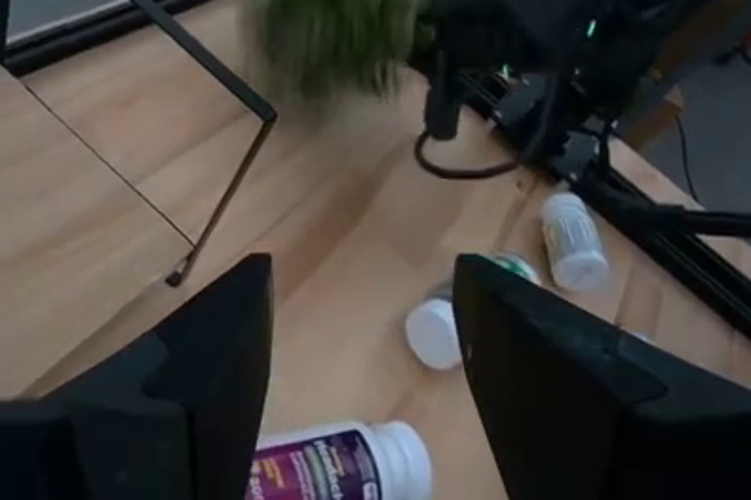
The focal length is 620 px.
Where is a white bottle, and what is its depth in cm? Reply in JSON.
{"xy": [569, 229], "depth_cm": 60.4}
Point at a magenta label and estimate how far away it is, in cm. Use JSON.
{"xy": [316, 474], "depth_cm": 32.8}
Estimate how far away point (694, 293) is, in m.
0.70
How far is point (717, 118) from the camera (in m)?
3.35
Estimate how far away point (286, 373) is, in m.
0.43
